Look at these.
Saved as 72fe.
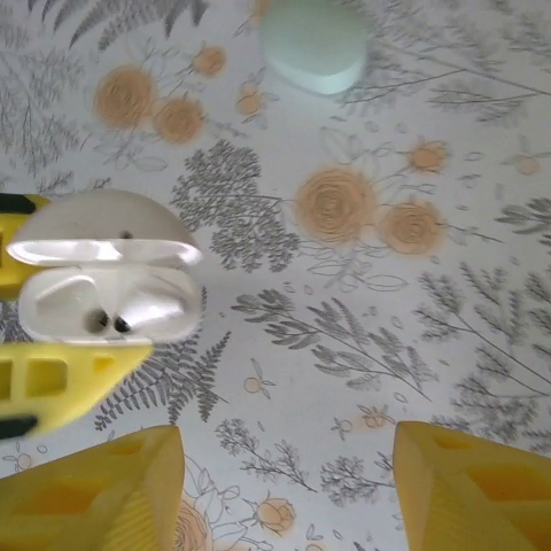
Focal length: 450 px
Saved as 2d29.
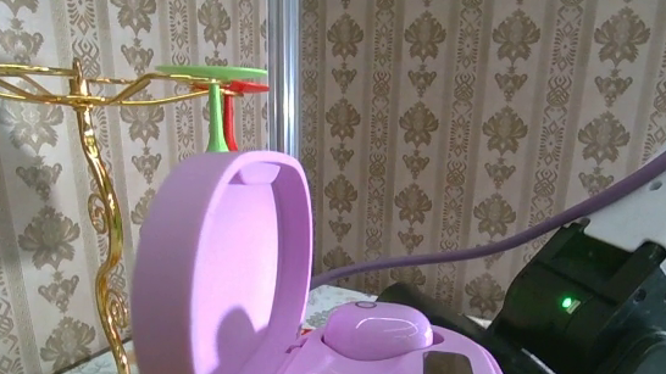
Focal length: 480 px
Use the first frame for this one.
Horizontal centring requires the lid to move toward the right.
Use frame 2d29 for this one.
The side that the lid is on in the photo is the left.
